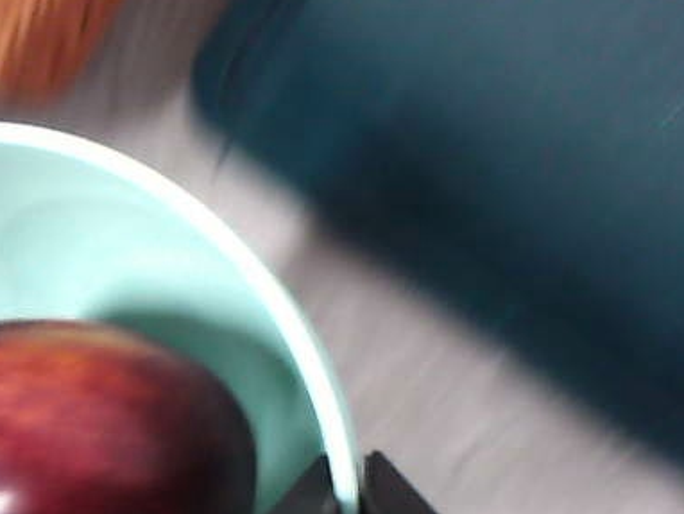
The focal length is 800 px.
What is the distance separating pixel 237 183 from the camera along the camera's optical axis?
25.8 cm

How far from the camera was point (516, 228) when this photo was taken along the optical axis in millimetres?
230

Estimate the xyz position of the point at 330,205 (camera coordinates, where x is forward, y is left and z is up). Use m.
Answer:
(0.245, 0.004, 0.016)

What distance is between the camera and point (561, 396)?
0.217 meters

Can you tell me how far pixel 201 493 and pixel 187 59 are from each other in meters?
0.179

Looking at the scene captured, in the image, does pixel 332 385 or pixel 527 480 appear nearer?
pixel 332 385

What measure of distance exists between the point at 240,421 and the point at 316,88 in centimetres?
14.1

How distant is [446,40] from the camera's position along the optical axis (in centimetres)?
24.7

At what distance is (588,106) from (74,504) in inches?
7.00

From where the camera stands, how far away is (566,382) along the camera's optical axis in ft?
0.712

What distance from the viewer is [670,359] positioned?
21.3 cm

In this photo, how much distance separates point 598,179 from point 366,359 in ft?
0.274

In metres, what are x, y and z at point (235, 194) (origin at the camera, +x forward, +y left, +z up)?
(0.258, 0.034, 0.020)

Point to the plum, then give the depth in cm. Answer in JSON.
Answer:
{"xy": [49, 495], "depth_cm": 11.4}

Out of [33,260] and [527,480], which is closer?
[33,260]

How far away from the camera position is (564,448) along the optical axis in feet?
0.715

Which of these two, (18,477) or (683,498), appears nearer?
(18,477)

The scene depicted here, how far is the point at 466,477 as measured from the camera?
0.731ft
